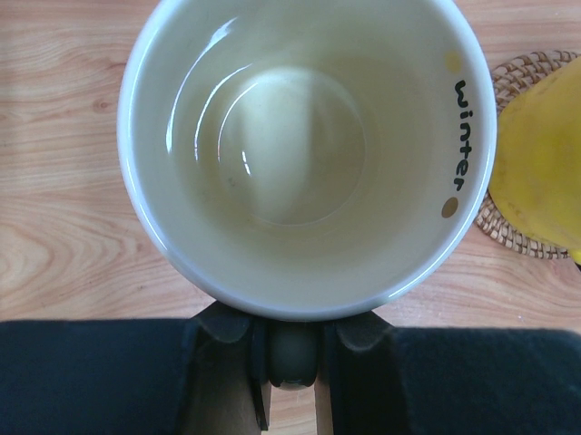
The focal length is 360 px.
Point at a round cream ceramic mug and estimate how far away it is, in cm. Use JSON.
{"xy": [305, 140], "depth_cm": 14.3}
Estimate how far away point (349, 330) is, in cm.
7.5
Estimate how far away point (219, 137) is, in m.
0.132
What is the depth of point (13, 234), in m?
0.176
